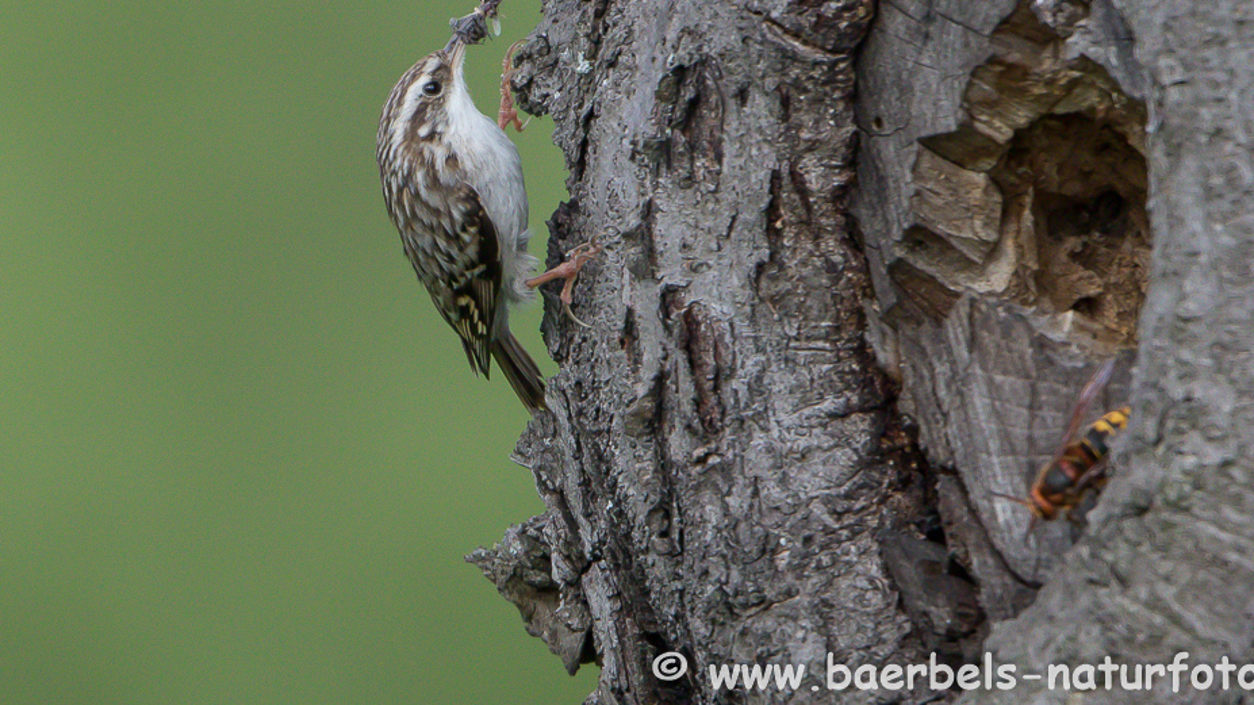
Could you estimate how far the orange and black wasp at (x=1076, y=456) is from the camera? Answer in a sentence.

From where the picture was taken, the orange and black wasp at (x=1076, y=456) is about 15.6 inches away.

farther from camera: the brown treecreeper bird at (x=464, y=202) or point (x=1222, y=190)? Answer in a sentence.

In terms of distance to the camera, between the brown treecreeper bird at (x=464, y=202) and point (x=1222, y=190) the larger belongs to the brown treecreeper bird at (x=464, y=202).

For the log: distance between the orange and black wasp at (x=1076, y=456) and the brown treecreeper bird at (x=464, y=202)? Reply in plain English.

Straight-line distance, the orange and black wasp at (x=1076, y=456) to the brown treecreeper bird at (x=464, y=202): 11.1 inches.

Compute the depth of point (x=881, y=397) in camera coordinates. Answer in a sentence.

From the viewpoint of this photo, point (x=881, y=397) is 17.0 inches away.

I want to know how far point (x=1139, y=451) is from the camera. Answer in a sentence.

Point (x=1139, y=451) sits 14.9 inches from the camera.

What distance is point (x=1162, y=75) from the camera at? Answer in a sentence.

Along the camera's viewing axis, point (x=1162, y=75) is 14.9 inches out.

